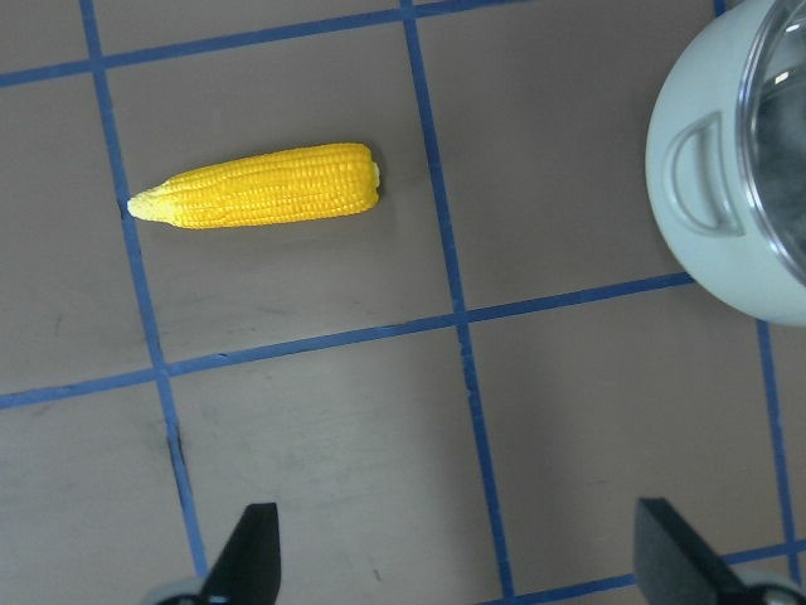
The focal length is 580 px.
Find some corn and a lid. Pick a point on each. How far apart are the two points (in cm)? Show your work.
Corn: pixel (323, 182), depth ≈ 40.8 cm
Lid: pixel (771, 125), depth ≈ 42.2 cm
Offset across the image ≈ 32.7 cm
Depth offset = 42.2 − 40.8 = 1.4 cm
Straight-line distance = √(offset across the image² + depth offset²) = √(32.7² + 1.4²) = 32.7 cm
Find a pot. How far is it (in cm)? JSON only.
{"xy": [726, 141], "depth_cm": 33.9}
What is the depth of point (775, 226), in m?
0.331
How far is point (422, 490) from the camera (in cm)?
46.8
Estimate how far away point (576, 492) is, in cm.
47.2
